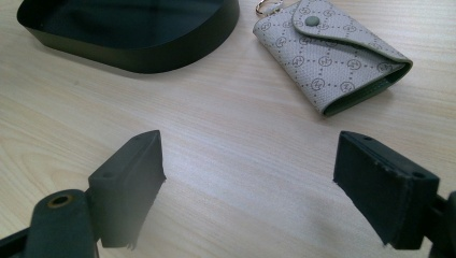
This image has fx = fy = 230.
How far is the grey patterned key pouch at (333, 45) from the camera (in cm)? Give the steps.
True size ≈ 5.9 cm
Endpoints: (293, 80), (359, 24)
Size in pixels = √((359 − 293)² + (80 − 24)²) = 87 px
Depth = focal length × true size ÷ size in pixels = 230 × 5.9 ÷ 87 = 15.6 cm
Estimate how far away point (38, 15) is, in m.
0.316
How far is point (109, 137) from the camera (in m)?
0.189
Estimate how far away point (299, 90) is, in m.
0.175
